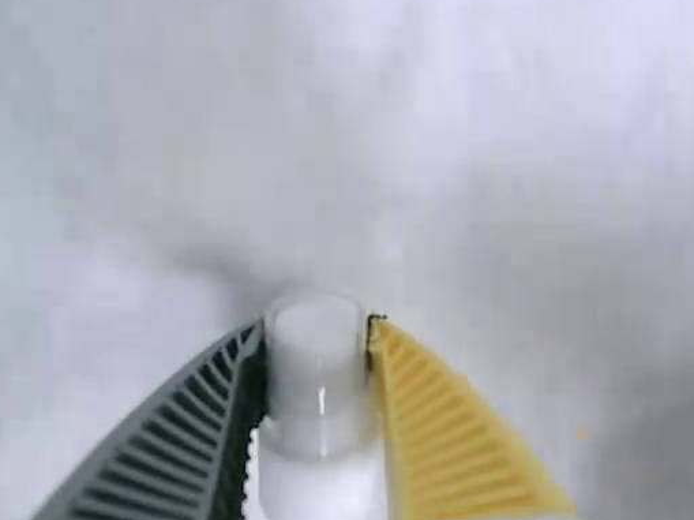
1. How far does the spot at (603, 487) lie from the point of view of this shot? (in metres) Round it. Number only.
0.17
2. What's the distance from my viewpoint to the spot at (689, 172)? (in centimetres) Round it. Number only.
15
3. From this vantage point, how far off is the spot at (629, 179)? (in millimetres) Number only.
149
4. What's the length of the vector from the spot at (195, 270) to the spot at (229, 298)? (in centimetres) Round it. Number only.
1
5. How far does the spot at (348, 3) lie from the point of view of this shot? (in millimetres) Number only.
134
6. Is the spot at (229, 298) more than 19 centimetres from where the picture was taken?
No.
